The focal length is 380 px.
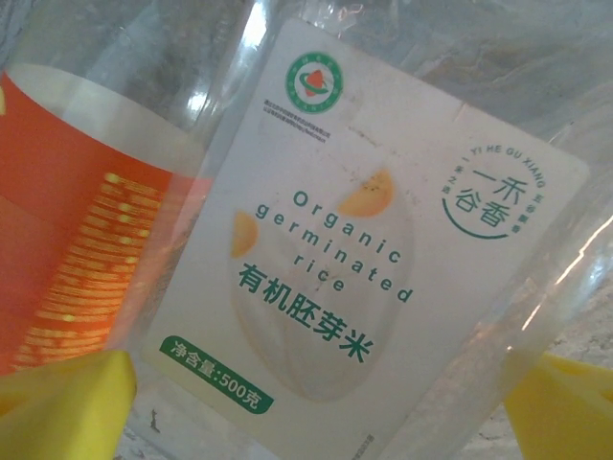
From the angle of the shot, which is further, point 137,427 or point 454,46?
point 137,427

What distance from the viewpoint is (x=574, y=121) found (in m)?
0.109

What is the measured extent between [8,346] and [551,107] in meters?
0.162

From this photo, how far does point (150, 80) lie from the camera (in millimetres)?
135

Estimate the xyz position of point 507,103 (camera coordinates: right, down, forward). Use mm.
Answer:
(59, -38, 112)

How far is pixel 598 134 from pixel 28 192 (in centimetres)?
15.1

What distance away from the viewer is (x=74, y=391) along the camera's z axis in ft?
0.237

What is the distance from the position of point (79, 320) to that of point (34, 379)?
2.6cm

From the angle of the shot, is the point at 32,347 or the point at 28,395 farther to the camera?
the point at 32,347

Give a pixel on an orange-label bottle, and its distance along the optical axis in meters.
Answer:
[67, 220], 0.086 meters

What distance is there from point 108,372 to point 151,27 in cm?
11.4

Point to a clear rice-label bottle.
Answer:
(326,259)

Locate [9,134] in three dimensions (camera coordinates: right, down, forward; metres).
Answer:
(-0.067, -0.021, 0.082)

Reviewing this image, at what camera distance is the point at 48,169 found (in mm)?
82

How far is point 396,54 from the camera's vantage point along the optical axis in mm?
116

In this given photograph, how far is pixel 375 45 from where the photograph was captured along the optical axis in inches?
4.60

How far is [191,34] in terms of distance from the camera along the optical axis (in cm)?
12.9

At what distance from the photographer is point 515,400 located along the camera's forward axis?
0.087 metres

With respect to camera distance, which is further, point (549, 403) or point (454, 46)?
point (454, 46)
